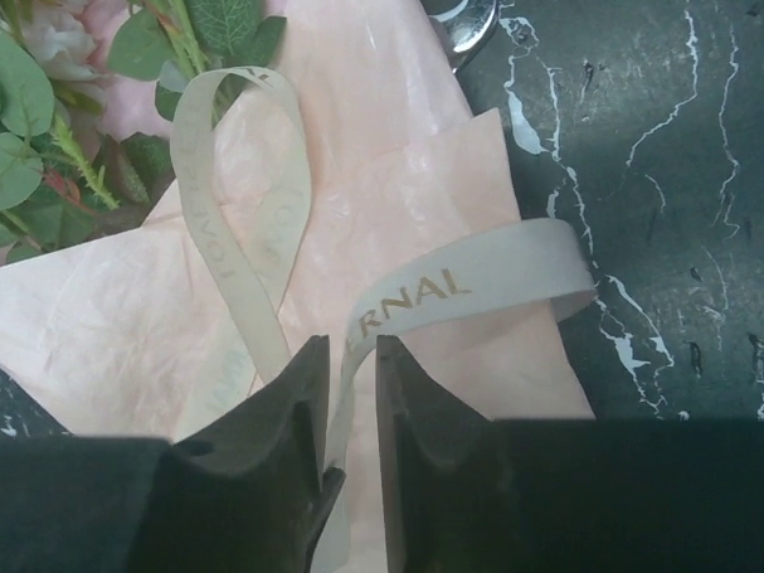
How far left or right should I steer the arm to line up with the bouquet seen at x=330, y=226?
Answer: I need to move sideways to line up with the bouquet seen at x=330, y=226, and the move is 0.9 cm left.
Would the hand remain short of the bouquet seen at x=330, y=226 following a 10 cm forward move along its axis? Answer yes or no.
Answer: no
